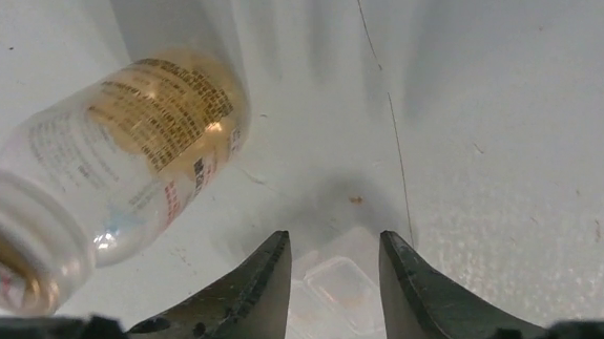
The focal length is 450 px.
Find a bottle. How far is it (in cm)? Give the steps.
Location: (108, 161)
Endpoints: (45, 110), (143, 246)
Span in the image = √((143 − 45)² + (246 − 110)²) = 168 px
Real span ≈ 4.7 cm
Distance = focal length × real span / span in the image = 450 × 4.7 / 168 = 12.6 cm
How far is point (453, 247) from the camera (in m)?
0.182
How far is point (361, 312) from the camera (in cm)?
22.3
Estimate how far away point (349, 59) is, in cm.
15.0
